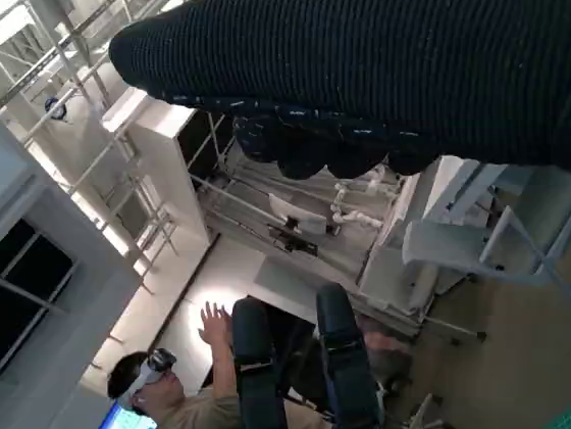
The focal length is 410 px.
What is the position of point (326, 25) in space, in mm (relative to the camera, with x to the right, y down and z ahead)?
(8, -36, 77)

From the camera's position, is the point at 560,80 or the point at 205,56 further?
the point at 205,56

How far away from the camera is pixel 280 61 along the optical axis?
0.08 m

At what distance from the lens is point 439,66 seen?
71mm

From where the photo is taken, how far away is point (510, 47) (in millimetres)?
65

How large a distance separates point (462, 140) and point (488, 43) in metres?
0.02

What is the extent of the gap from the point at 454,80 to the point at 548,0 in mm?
17

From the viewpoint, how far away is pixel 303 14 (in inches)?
3.07

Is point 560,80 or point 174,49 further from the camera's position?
point 174,49

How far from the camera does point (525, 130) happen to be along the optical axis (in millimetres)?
68

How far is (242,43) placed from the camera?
0.08m

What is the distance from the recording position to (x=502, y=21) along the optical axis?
0.07 meters

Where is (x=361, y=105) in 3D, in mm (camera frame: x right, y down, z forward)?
(15, -21, 79)

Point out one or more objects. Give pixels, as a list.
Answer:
- headset [160,361]

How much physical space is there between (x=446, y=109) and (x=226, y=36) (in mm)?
47

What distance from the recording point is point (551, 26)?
0.06 meters

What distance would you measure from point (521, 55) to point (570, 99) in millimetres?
10
